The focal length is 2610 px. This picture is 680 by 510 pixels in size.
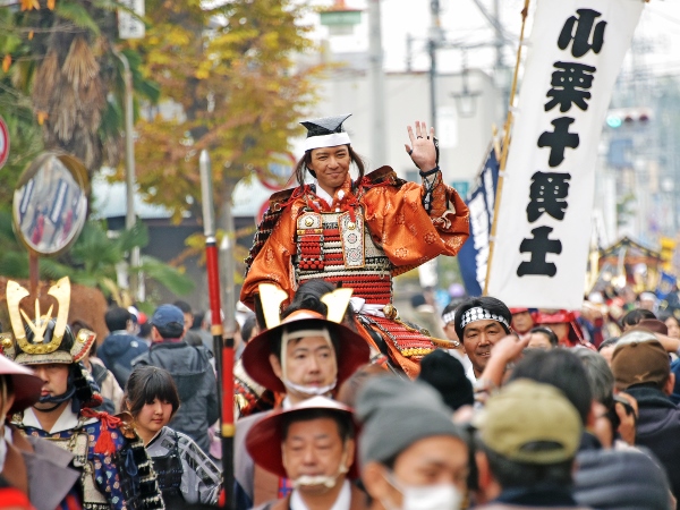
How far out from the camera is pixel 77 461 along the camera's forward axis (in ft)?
37.0

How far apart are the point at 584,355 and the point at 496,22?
42.9 m

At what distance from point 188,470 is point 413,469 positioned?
7461 millimetres

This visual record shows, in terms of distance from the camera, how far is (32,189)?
18.7 metres

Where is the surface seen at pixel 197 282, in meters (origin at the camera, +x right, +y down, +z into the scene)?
(-3.08, 0.60, 56.53)

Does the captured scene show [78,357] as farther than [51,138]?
No

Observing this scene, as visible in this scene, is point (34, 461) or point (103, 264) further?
point (103, 264)

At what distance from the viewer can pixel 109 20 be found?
129 feet

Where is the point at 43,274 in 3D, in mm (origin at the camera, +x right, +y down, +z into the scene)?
(-3789, 254, 33406)

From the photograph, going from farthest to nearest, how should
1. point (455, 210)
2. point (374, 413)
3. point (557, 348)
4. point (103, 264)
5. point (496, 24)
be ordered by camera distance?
1. point (496, 24)
2. point (103, 264)
3. point (455, 210)
4. point (557, 348)
5. point (374, 413)

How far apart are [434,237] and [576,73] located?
163 inches

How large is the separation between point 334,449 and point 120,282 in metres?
29.1

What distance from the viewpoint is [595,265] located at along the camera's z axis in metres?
31.0

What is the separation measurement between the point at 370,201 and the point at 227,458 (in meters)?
5.53

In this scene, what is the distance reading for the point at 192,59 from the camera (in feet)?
150

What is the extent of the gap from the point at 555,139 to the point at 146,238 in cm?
1850

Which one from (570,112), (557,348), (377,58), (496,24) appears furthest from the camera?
(496,24)

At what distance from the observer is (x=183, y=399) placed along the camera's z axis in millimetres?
18656

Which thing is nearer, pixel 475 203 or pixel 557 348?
pixel 557 348

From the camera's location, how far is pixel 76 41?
37.1 m

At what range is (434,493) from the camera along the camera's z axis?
22.0ft

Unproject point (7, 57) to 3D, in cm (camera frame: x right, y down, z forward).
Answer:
(-386, -230, 3034)

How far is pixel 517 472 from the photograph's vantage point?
6.71 metres
